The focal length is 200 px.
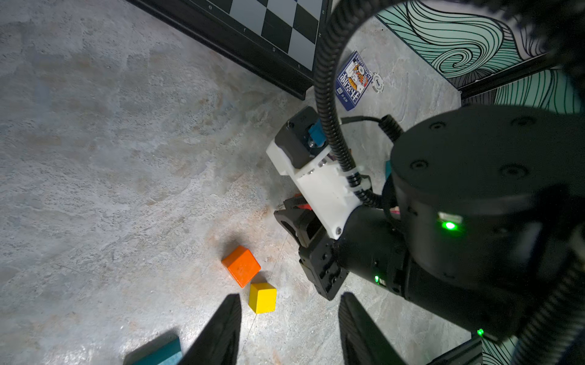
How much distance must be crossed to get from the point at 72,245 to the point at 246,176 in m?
0.172

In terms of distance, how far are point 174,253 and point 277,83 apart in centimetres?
24.8

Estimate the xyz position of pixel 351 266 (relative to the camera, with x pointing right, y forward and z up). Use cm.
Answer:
(5.4, 17.6, -6.5)

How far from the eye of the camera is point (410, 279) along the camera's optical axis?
14.0 centimetres

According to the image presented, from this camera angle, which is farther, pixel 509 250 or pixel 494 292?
pixel 494 292

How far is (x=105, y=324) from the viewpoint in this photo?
0.187m

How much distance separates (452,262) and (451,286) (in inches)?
1.48

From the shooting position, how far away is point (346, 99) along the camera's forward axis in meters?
0.362

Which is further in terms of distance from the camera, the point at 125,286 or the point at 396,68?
the point at 396,68

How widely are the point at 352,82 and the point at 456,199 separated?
33.4cm

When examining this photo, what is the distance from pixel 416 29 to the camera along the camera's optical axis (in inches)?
20.46

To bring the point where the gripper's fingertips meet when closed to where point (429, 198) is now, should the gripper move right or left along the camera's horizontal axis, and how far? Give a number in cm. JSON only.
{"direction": "right", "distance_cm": 5.9}

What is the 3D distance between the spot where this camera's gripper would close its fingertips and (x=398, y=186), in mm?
73

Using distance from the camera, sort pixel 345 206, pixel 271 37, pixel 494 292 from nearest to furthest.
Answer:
pixel 494 292, pixel 345 206, pixel 271 37

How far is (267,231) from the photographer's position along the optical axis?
27.8 cm

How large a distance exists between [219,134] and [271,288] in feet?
0.616

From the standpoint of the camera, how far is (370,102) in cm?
41.8

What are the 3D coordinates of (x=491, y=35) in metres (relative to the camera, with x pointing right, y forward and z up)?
(0.517, 0.521, 0.360)

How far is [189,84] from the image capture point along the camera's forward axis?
0.242 meters

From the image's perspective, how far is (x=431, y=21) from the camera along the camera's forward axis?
49.8 cm

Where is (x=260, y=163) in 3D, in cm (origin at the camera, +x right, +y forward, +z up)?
(-3.8, 28.1, 2.9)

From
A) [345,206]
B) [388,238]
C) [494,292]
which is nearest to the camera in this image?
[494,292]

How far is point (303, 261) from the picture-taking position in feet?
0.567

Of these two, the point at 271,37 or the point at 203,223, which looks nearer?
the point at 203,223

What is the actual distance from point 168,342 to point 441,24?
780 millimetres

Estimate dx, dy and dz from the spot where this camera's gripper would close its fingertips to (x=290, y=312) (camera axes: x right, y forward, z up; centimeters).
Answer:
(0.3, 19.1, -11.5)

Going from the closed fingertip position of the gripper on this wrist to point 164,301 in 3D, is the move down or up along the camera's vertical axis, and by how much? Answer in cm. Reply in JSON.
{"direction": "down", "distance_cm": 6.1}
